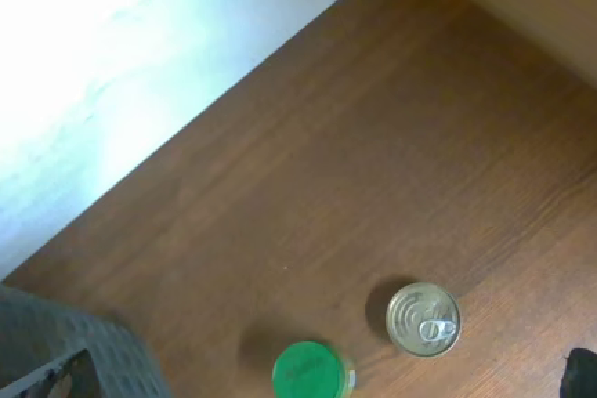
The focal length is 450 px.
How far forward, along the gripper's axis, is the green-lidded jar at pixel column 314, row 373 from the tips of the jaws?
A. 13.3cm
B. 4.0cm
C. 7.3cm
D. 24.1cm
D. 24.1cm

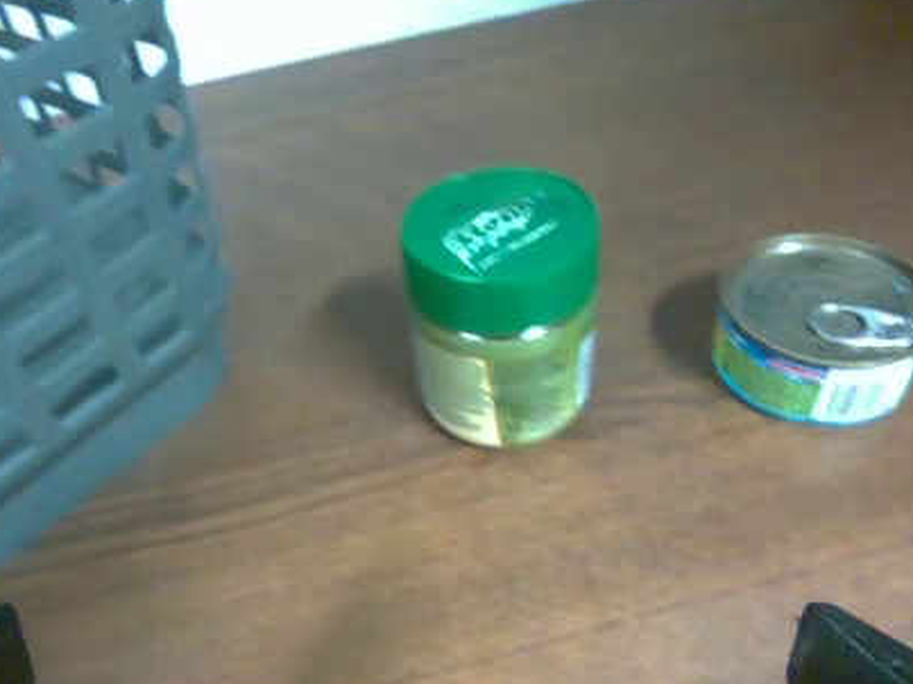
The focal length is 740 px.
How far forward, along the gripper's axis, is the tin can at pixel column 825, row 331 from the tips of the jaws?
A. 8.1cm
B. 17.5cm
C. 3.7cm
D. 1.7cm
B. 17.5cm

